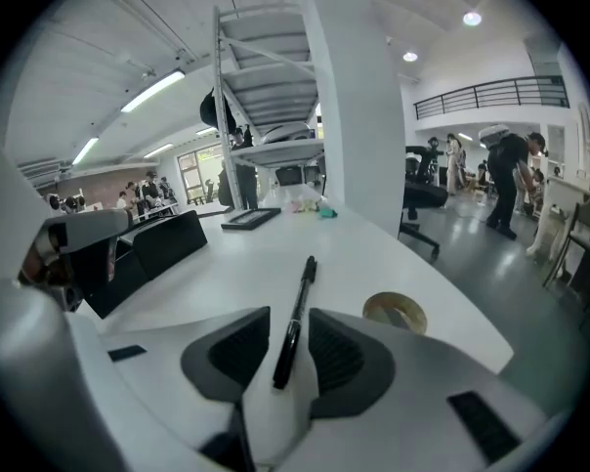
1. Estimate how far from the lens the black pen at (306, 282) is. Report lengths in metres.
The black pen at (306, 282) lies at roughly 0.162 m from the camera.
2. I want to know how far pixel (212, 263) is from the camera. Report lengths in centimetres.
The camera is separated from pixel (212, 263) by 23.2 cm.
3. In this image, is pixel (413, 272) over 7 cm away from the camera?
Yes.
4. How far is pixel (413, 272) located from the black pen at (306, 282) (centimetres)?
The estimated distance from the black pen at (306, 282) to pixel (413, 272) is 14.3 cm.
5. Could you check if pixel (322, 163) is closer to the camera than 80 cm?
No.
